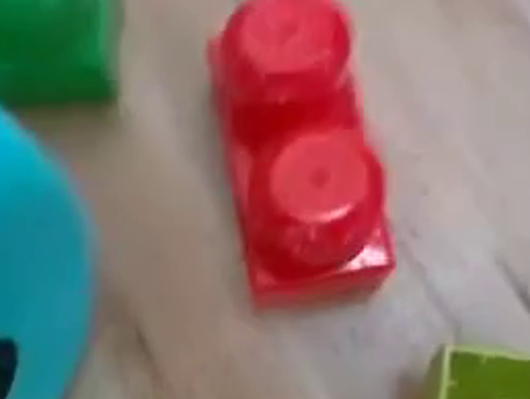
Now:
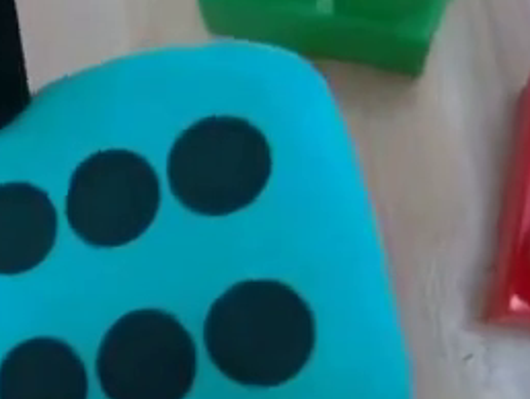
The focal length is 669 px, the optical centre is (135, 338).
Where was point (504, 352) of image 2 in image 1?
[285, 333]
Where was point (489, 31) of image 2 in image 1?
[168, 42]
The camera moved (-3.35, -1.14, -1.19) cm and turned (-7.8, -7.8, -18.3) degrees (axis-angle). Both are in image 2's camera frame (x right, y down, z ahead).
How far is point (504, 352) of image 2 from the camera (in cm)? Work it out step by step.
Match in image 1: (285, 333)
Lens distortion: small
With the camera's turn undone = (285, 333) rotated by (7.8, 7.8, 18.3) degrees = (392, 305)
Disparity in x = 392 - 504 = -112 px
Pixels from centre = 392 - 135 = 257 px
Depth = (focal length * move right - pixels from centre * move ahead) / disparity = (669 * (-3.35) - 257 * (-1.19)) / (-112) = (-2241.15 - (-305.83)) / (-112) = -1935.32 / (-112) = 17.3 cm
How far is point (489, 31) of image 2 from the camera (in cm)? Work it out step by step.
Match in image 1: (168, 42)
Lens distortion: small
With the camera's turn undone = (168, 42) rotated by (7.8, 7.8, 18.3) degrees = (382, -39)
Disparity in x = 382 - 489 = -107 px
Pixels from centre = 382 - 135 = 247 px
Depth = (focal length * move right - pixels from centre * move ahead) / disparity = (669 * (-3.35) - 247 * (-1.19)) / (-107) = (-2241.15 - (-293.93)) / (-107) = -1947.22 / (-107) = 18.2 cm
